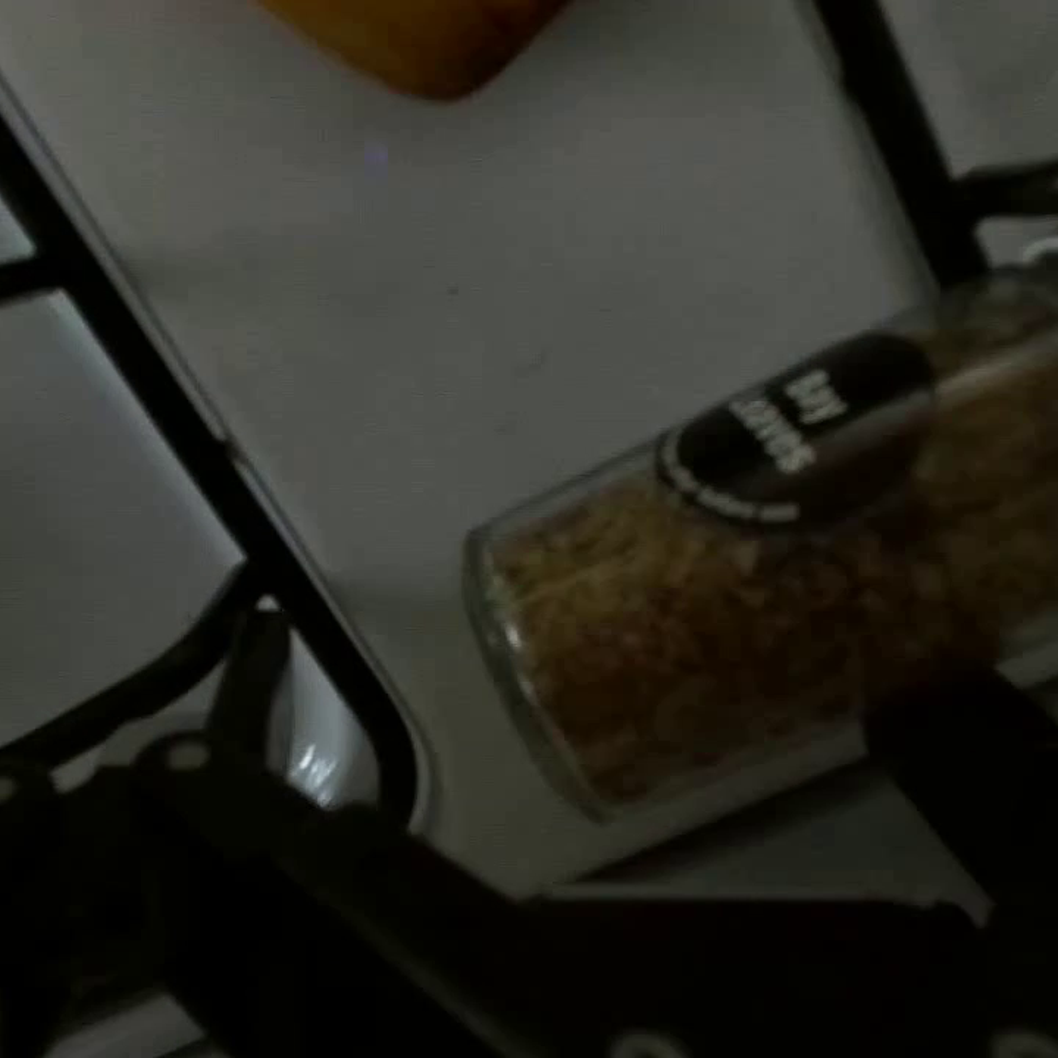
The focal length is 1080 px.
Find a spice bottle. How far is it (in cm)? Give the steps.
Pixel: (1020, 457)
Edges: (844, 340), (978, 665)
Apparent size = √((978 − 844)² + (665 − 340)²) = 352 px
True size ≈ 3.9 cm
Depth = focal length × true size ÷ apparent size = 1080 × 3.9 ÷ 352 = 12.0 cm
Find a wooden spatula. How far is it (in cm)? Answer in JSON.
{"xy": [432, 46], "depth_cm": 13.0}
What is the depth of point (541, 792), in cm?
18.1
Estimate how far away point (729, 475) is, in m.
0.118
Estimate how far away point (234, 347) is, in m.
0.160
